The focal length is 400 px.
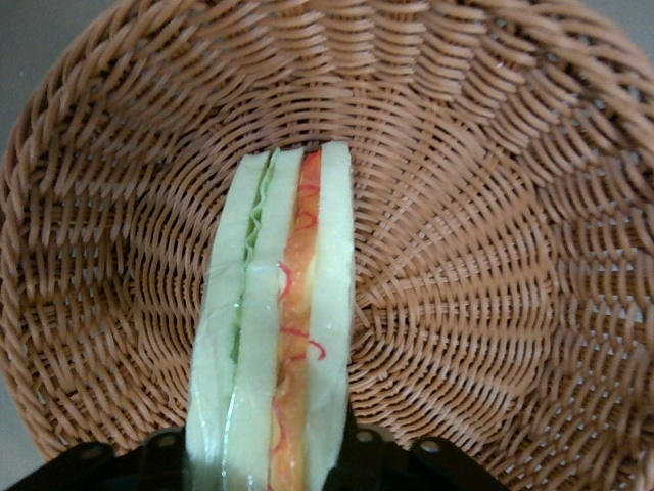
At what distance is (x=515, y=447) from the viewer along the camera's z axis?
19.6 centimetres

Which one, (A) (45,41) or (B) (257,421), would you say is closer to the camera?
(B) (257,421)

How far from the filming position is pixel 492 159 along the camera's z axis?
17.4 cm

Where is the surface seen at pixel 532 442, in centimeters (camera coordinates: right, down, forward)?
(9.9, 9.4, 19.3)

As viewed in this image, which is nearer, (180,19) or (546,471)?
(180,19)

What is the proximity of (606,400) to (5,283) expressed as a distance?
260mm

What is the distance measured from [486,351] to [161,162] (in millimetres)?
183

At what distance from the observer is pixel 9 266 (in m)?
0.164

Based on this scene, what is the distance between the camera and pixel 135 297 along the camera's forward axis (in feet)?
0.691

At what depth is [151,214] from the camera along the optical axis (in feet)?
0.656

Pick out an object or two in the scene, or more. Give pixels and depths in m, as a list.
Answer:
- round reddish-brown wicker basket (491,256): 0.180 m
- triangular white-bread sandwich (274,327): 0.117 m

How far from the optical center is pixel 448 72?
0.156 meters

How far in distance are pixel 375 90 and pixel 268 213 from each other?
0.263 ft

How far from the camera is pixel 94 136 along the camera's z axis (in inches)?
6.48

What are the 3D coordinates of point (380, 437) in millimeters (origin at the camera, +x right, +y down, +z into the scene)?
(15, 55, 116)

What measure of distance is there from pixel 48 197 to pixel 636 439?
260 millimetres

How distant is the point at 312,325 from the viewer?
0.388ft

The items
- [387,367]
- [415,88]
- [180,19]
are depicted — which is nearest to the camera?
[180,19]
